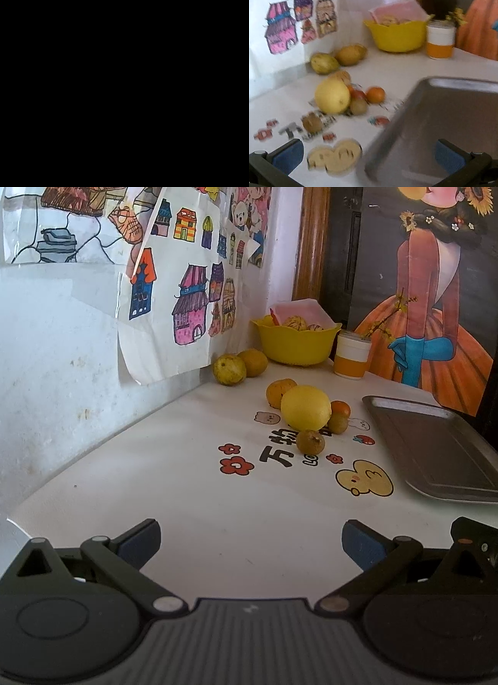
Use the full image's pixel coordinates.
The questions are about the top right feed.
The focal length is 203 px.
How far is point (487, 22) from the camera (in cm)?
70.6
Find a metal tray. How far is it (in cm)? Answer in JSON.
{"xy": [469, 118], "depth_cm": 28.3}
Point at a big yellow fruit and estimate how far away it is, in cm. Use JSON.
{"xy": [332, 97], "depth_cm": 30.1}
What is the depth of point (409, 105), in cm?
32.0
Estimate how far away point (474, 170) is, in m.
0.069
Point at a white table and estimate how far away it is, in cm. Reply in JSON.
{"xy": [469, 63], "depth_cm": 51.1}
